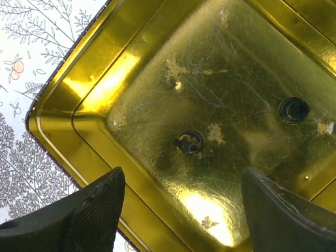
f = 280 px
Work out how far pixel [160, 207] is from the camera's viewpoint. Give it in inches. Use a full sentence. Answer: In camera coordinates, pixel [160, 207] has a depth of 7.9 inches.
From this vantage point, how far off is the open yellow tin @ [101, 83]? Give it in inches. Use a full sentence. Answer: The camera sees the open yellow tin @ [101, 83] at a depth of 8.6 inches.
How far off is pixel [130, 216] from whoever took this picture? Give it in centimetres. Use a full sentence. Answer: In this image, the depth of pixel [130, 216] is roughly 17.7 centimetres.
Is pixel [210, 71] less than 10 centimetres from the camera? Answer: no
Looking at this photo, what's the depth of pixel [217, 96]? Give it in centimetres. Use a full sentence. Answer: The camera is separated from pixel [217, 96] by 19.5 centimetres.
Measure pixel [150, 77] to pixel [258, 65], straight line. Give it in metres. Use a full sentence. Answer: The straight-line distance between pixel [150, 77] and pixel [258, 65] is 0.076 metres.
